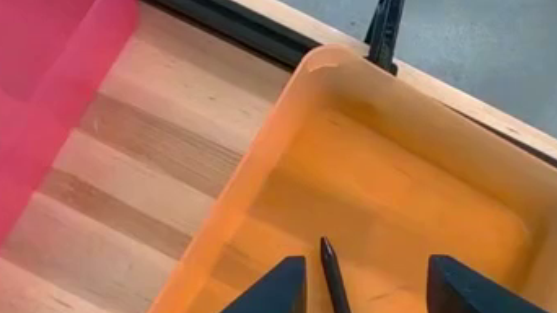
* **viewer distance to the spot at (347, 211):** 34 cm
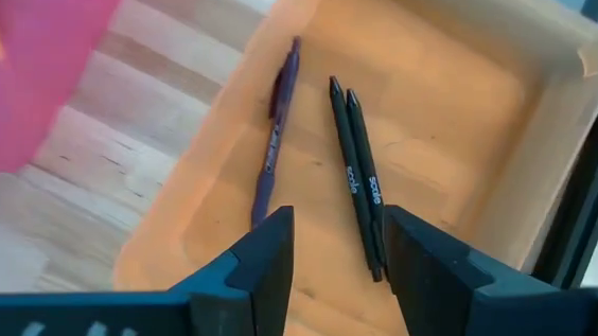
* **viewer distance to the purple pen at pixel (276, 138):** 24 cm
